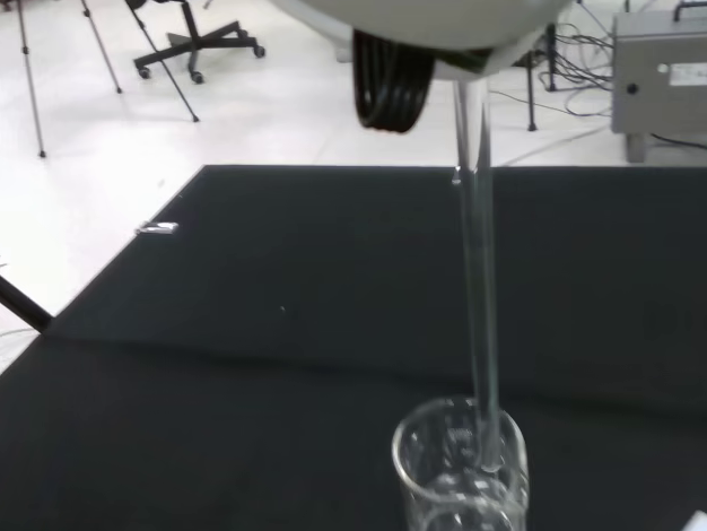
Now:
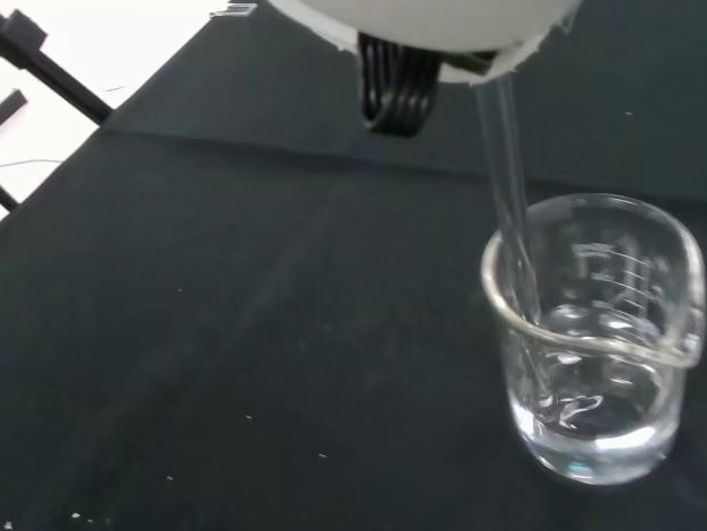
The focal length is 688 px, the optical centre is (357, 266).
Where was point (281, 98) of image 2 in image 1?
[207, 306]
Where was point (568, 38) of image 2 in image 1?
[429, 262]
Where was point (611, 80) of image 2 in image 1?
[462, 295]
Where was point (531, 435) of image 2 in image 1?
out of view
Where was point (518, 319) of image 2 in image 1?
[414, 484]
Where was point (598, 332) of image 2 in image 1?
[468, 491]
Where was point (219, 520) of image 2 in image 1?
out of view
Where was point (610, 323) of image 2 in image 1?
[475, 484]
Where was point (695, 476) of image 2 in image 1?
out of view
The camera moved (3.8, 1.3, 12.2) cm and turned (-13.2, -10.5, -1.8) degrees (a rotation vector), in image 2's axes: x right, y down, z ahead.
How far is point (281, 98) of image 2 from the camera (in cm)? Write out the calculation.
Match in image 1: (207, 306)
Lens distortion: small
Corrected for the turn = (207, 306) rotated by (13.2, 10.5, 1.8) degrees = (336, 144)
Shift in x = 336 - 281 = 55 px
Pixels from centre = 336 - 357 = -21 px
Depth = (focal length * move right - pixels from centre * move ahead) / shift = (688 * 3.8 - (-21) * 12.2) / 55 = (2614.4 - (-256.2)) / 55 = 2870.6 / 55 = 52.2 cm
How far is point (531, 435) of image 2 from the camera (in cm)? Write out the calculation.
Match in image 1: out of view, so can't triangulate
Depth: about 27.7 cm
